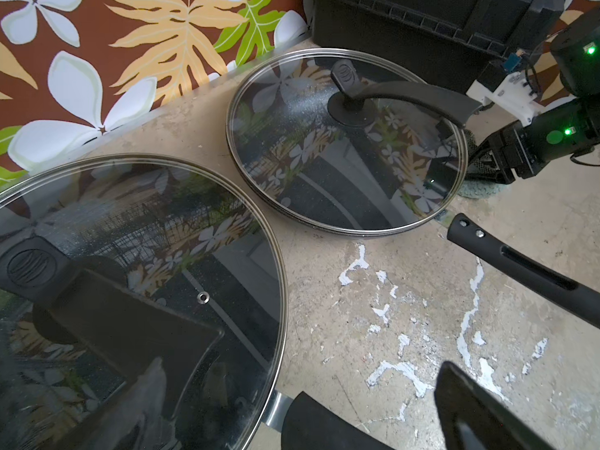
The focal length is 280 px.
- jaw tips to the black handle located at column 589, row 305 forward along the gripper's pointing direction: 5 inches
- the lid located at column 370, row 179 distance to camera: 12 inches
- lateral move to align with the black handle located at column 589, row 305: Right 10 inches
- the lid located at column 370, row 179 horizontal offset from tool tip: Right 3 inches
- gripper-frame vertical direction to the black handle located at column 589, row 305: Down
